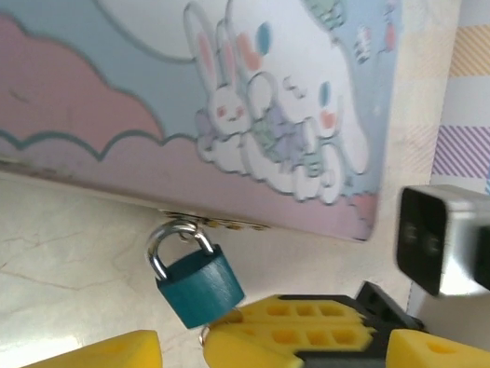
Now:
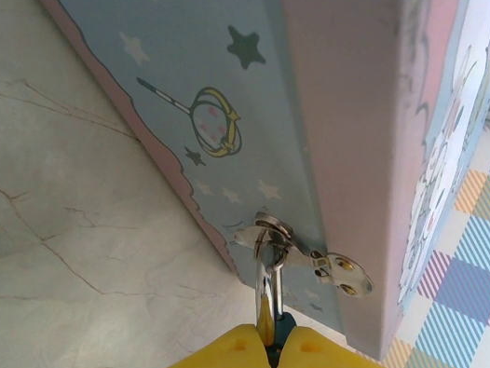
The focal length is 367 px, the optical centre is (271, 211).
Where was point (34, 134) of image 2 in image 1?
out of view
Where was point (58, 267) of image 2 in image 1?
[24, 283]
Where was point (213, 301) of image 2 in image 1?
hidden
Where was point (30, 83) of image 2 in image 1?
out of view
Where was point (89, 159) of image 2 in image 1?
[3, 198]
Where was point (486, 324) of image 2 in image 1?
out of view
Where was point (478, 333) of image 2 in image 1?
out of view
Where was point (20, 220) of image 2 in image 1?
out of view
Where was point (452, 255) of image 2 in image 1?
out of view
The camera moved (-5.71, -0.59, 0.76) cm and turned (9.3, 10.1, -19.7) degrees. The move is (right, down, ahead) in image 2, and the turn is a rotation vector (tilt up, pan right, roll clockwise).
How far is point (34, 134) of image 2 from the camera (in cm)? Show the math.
Same point in image 1: out of view, so can't triangulate
Estimated depth ≈ 8.4 cm
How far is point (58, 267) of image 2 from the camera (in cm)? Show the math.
Same point in image 1: (24, 283)
Lens distortion: small
Corrected for the turn = (24, 283) rotated by (-9.3, -10.1, 19.7) degrees = (-116, 244)
Disparity in x = -116 - 58 = -174 px
Pixels from centre = -116 - 271 = -387 px
Depth = (focal length * move right - pixels from centre * move ahead) / disparity = (367 * (-5.71) - (-387) * 0.76) / (-174) = (-2095.57 - (-294.12)) / (-174) = -1801.45 / (-174) = 10.4 cm
